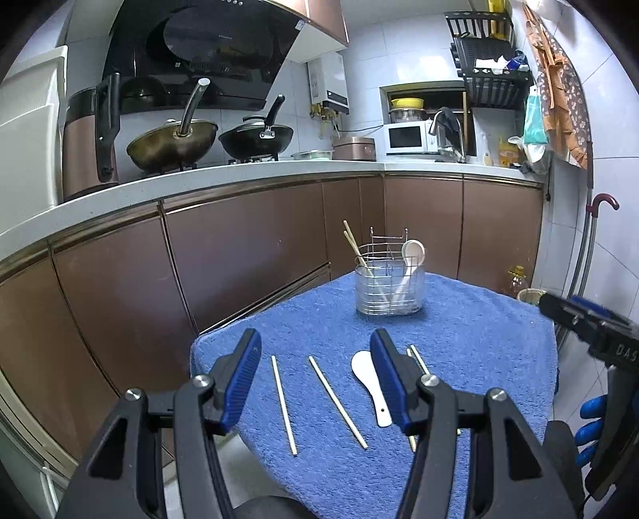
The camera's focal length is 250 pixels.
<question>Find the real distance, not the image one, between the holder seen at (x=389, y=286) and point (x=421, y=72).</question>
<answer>71.3 inches.</answer>
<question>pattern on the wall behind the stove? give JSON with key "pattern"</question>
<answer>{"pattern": "tiled grid"}</answer>
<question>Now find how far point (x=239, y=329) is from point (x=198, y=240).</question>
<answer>8.5 inches.</answer>
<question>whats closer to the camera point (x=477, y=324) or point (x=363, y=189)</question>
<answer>Point (x=477, y=324).</answer>
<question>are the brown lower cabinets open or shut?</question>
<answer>The brown lower cabinets are shut.</answer>
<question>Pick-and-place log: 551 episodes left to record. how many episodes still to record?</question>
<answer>551 episodes</answer>
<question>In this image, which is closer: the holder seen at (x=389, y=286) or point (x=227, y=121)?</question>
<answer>The holder seen at (x=389, y=286).</answer>
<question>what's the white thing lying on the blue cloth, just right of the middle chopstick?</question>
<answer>a white spoon</answer>
